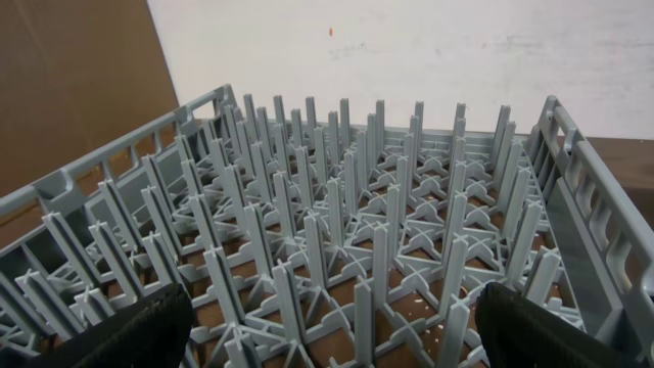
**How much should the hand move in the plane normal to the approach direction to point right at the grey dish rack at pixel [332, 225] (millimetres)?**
Move 3 mm right and 99 mm down.

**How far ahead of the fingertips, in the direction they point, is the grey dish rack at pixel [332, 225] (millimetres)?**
Roughly 192 mm ahead of the tips.

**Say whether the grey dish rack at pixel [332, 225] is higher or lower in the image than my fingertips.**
In the image, the grey dish rack at pixel [332, 225] appears higher than the fingertips.

